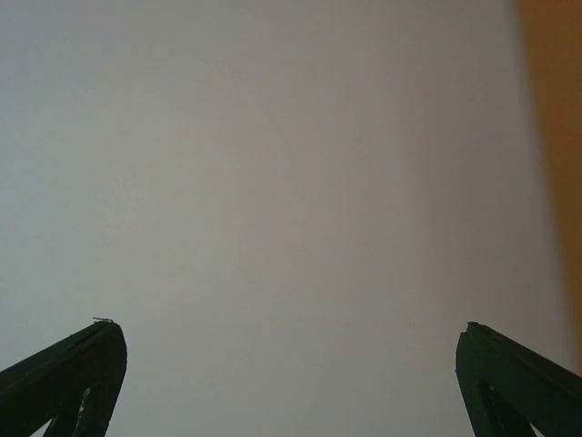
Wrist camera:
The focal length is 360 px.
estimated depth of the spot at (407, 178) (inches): 18
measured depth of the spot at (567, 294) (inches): 18
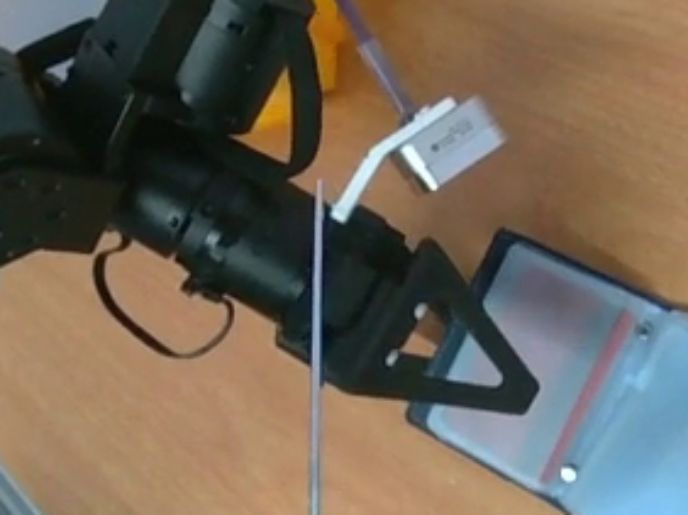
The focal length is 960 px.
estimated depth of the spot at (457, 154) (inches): 16
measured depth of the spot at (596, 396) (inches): 17
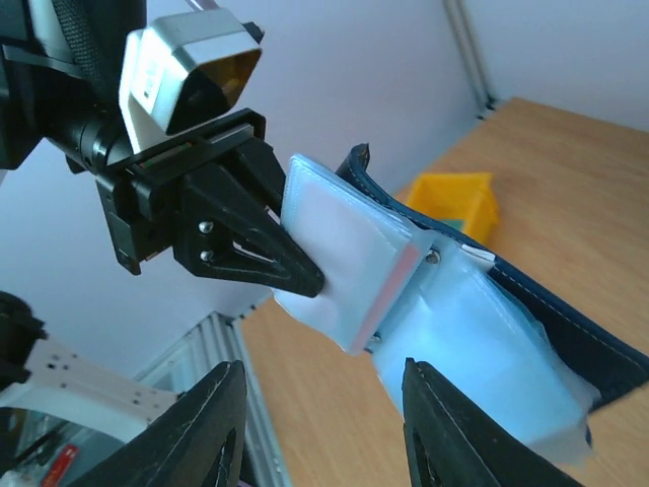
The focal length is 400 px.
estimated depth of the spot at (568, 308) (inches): 5
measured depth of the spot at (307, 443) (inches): 22
